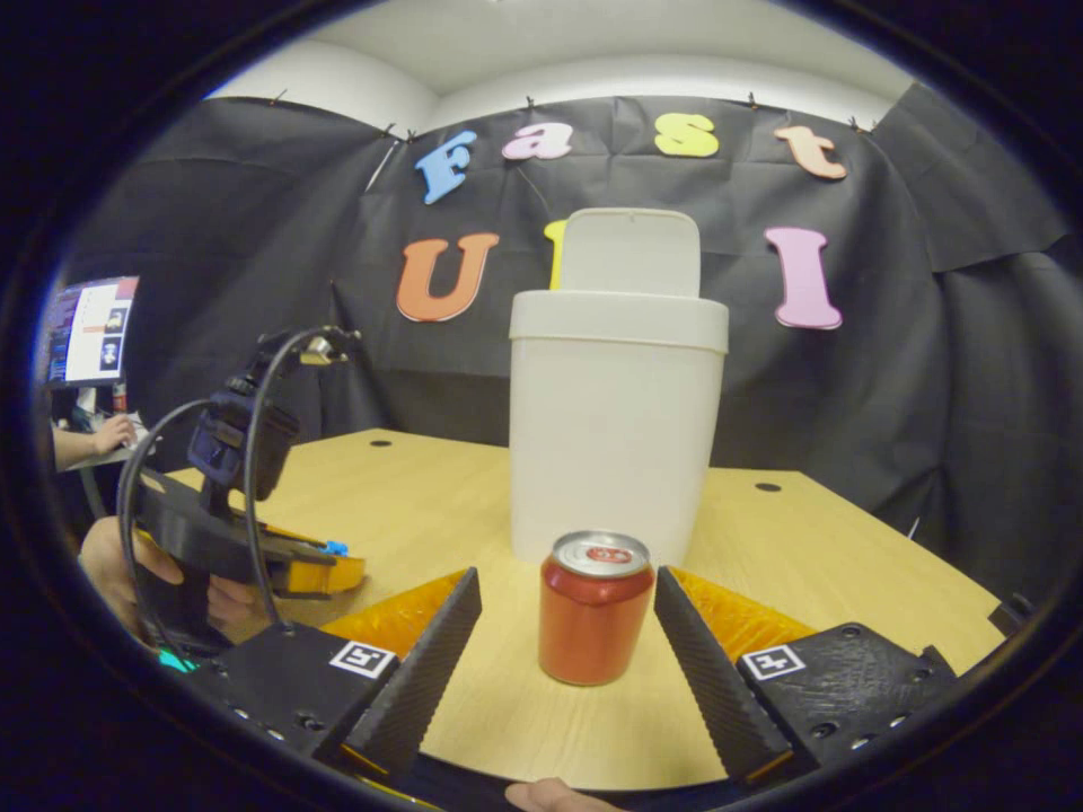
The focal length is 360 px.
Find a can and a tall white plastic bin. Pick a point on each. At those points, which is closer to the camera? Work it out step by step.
Can: at (598, 576), depth ≈ 15.5 cm
Tall white plastic bin: at (618, 336), depth ≈ 28.4 cm
Depths: 15.5 < 28.4
Closer to the camera: can
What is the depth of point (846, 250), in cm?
58.7
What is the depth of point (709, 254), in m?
0.71
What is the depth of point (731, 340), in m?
0.71
